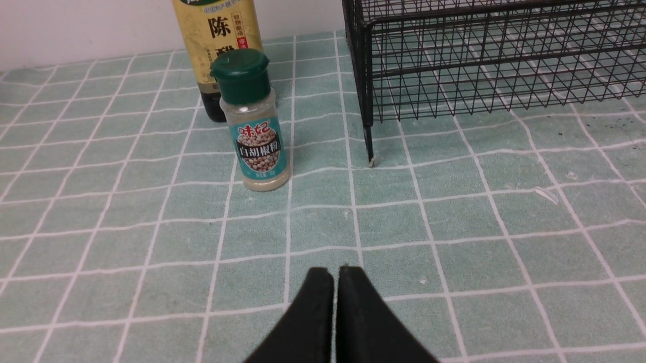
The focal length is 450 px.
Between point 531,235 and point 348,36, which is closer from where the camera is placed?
point 531,235

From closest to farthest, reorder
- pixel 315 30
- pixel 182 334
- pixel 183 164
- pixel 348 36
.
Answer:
1. pixel 182 334
2. pixel 183 164
3. pixel 348 36
4. pixel 315 30

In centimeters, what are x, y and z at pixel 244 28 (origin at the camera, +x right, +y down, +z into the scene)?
(-6.5, -12.8, 36.8)

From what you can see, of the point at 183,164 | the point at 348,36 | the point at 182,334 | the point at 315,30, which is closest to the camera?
the point at 182,334

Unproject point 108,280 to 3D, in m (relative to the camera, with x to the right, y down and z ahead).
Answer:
(-0.142, 0.061, 0.301)

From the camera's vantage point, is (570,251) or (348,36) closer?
(570,251)

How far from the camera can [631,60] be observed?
17.78 inches

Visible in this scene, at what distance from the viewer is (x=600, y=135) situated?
370 mm

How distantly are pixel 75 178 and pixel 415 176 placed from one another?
0.28 metres

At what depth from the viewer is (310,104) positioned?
1.460ft

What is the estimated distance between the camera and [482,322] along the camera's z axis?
25.6cm

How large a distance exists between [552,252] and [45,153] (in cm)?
42.8

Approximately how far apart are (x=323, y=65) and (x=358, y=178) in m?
0.20

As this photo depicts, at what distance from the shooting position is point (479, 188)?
0.34 metres

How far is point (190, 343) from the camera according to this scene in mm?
262

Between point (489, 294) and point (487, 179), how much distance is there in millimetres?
104

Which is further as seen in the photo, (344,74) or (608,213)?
(344,74)

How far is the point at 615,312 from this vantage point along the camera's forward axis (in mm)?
254

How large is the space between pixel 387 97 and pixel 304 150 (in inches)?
4.23

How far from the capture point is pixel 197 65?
394mm

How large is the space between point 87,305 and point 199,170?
5.37 inches

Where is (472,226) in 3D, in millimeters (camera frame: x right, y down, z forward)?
(100, 26, 310)

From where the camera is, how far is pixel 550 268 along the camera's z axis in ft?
0.92
